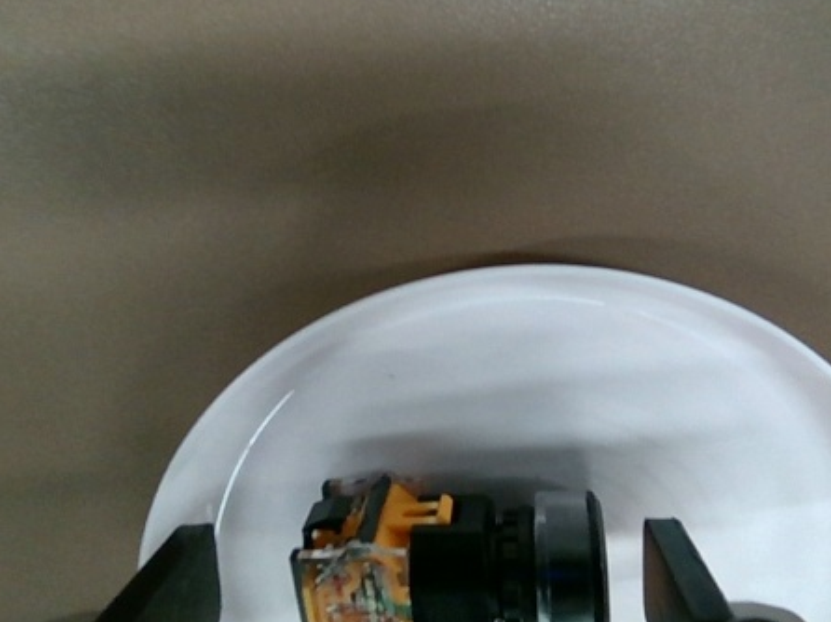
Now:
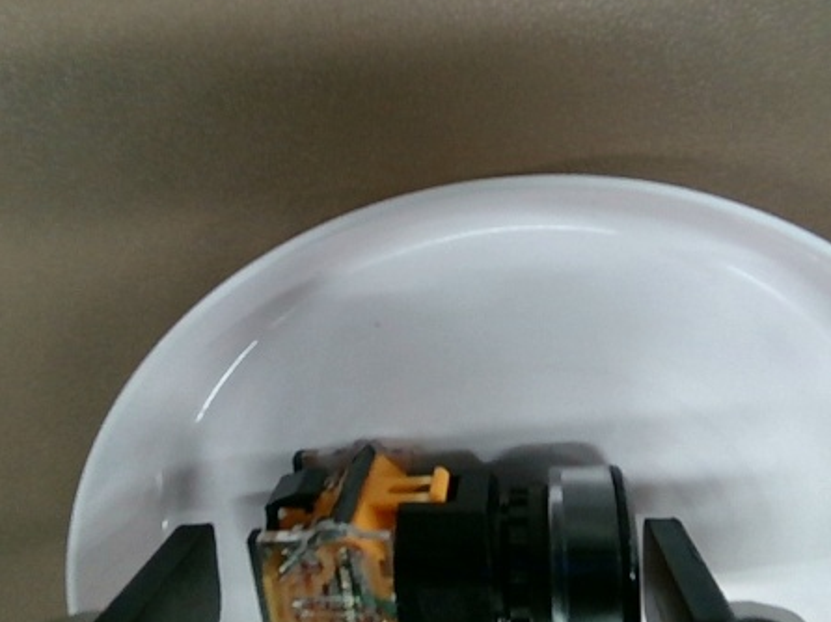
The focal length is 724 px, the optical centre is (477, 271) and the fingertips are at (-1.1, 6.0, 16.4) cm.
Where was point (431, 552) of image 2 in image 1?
[439, 566]
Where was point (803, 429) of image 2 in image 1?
[745, 455]
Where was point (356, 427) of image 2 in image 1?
[374, 457]
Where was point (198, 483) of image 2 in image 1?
[246, 508]
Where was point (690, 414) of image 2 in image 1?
[650, 444]
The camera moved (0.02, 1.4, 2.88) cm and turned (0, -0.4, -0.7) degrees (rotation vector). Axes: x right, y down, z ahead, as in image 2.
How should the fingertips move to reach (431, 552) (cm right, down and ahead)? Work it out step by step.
In image 1: (439, 566)
Lens distortion: small, but the parallax is too slight for a reliable depth
Estimated depth ≈ 12.5 cm
Right of the camera = (x - centre x) * depth / focal length = (431 - 477) * 12.5 / 724 = -0.8 cm
Down from the camera = (y - centre y) * depth / focal length = (552 - 271) * 12.5 / 724 = 4.9 cm
Offset = (right, down, depth) - fingertips = (-0.8, 4.9, 12.5) - (-1.1, 6.0, 16.4) = (0.3, -1.1, -3.9) cm
Between the fingers? maybe
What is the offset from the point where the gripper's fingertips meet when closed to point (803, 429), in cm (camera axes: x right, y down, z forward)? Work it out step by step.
In image 1: (745, 455)
Lens distortion: small
With the camera's turn undone = (745, 455) rotated by (0, 0.4, 0.7) degrees = (748, 459)
Shift in x = 748 - 803 = -55 px
Pixels from centre = 748 - 477 = 271 px
Depth = (focal length * move right - pixels from centre * move ahead) / shift = (724 * 0.02 - 271 * 2.88) / (-55) = (14.48 - 780.48) / (-55) = -766 / (-55) = 13.9 cm
Right of the camera = (x - centre x) * depth / focal length = (803 - 477) * 13.9 / 724 = 6.3 cm
Down from the camera = (y - centre y) * depth / focal length = (429 - 271) * 13.9 / 724 = 3.0 cm
Offset = (right, down, depth) - fingertips = (6.3, 3.0, 13.9) - (-1.1, 6.0, 16.4) = (7.4, -3.0, -2.5) cm
Between the fingers? no
